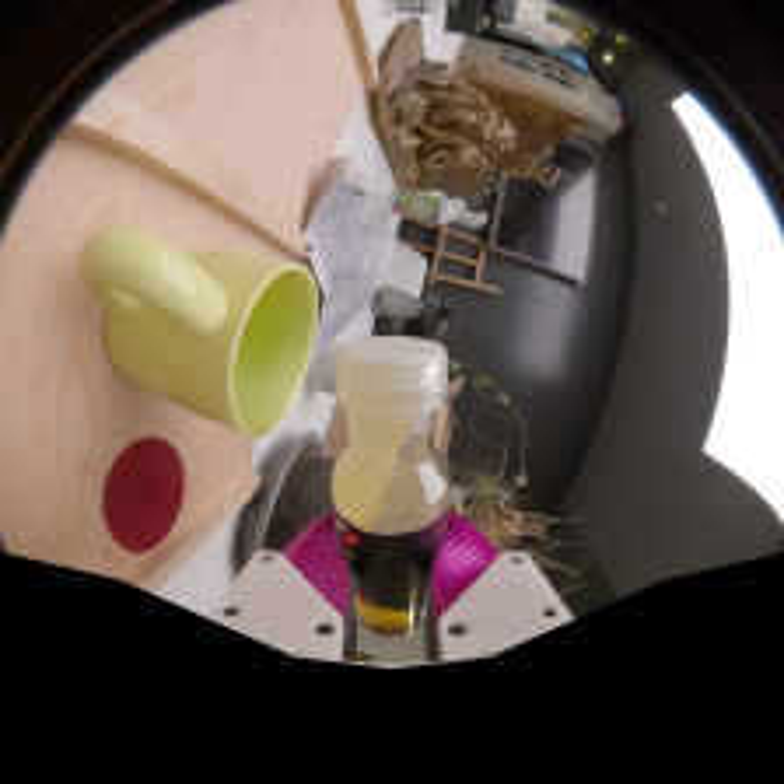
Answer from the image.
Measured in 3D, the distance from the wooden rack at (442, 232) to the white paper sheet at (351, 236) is 197.7 cm.
